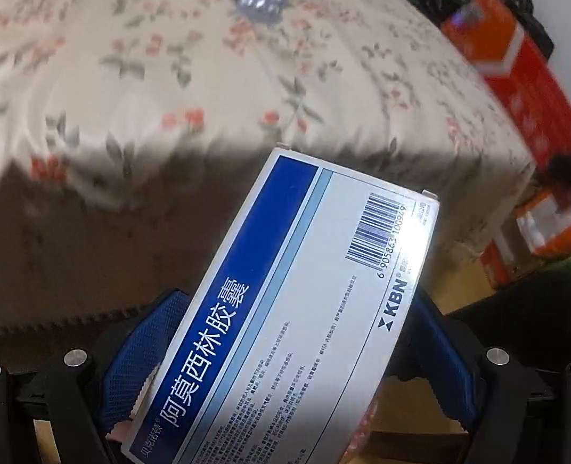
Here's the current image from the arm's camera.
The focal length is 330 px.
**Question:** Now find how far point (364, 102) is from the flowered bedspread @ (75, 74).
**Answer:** about 26.0 centimeters

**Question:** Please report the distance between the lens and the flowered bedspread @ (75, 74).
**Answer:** about 19.2 centimeters

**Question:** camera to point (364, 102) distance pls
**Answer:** about 29.5 centimeters

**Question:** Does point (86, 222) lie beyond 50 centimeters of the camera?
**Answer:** nope

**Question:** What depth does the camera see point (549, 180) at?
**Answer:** about 14.4 centimeters

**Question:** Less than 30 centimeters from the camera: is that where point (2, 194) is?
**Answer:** yep

